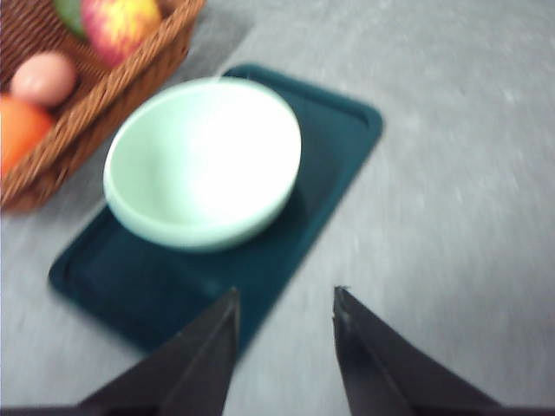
> Depth estimate for the egg @ 42,78, please. [metres] Just the number.
0.345
> Which lies at a shorter distance from the camera: the tray @ 131,287 or the spot at pixel 125,49?
tray @ 131,287
> Depth of the bowl @ 204,164 from the viewer? [metres] Just the number.
0.314
> Estimate the extra distance from the camera to the spot at pixel 465,70 compared with the spot at pixel 221,237. [metres] Just the number.
0.112
